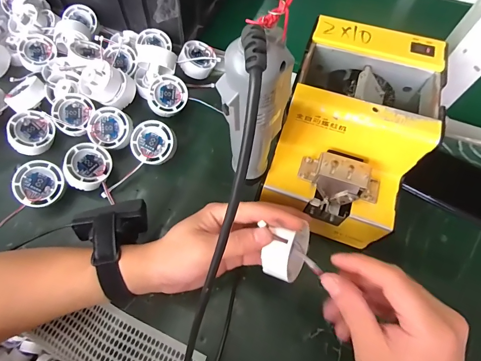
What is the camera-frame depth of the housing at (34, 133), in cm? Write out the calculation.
Edges: (6, 131), (56, 131)
Physical size across the line of sight ~ 6.6 cm
Size in the image = 56 - 6 = 50 px
Focal length ~ 320 px
Depth = focal length * physical size / size in the image = 320 * 6.6 / 50 = 42.2 cm
